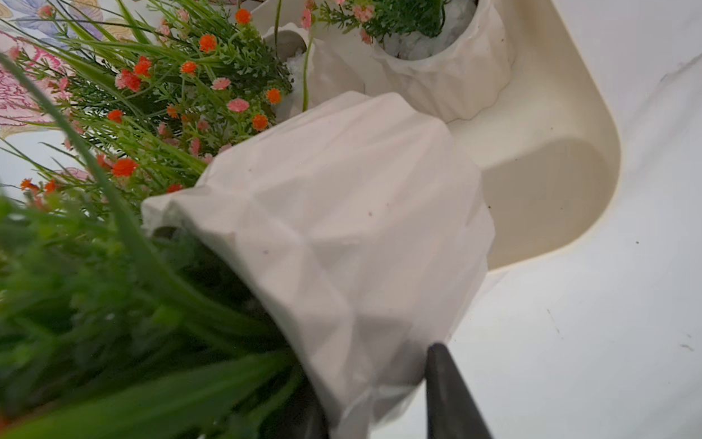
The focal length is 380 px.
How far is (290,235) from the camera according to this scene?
8.3 cm

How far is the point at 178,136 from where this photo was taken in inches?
8.38

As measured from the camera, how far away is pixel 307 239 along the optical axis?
8.3 cm

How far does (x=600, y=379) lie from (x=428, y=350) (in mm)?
190

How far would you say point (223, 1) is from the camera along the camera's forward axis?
1.040 ft

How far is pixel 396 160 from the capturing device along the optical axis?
10.2 centimetres

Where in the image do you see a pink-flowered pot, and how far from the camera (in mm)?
[452,74], 227 mm

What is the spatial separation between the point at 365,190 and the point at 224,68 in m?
0.150

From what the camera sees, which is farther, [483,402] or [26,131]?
[26,131]

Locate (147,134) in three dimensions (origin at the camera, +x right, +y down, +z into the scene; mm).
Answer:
(-111, -45, 210)

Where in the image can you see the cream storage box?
[574,120]

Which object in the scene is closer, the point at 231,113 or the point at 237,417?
the point at 237,417

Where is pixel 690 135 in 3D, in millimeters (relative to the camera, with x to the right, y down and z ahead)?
(204, -47, 209)

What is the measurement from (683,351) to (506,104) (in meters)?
0.171

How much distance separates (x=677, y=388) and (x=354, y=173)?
0.745 feet

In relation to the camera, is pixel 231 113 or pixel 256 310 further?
pixel 231 113

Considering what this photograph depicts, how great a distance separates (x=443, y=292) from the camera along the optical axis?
102 mm

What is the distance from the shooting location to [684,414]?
20.3cm

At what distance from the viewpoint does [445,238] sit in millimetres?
105
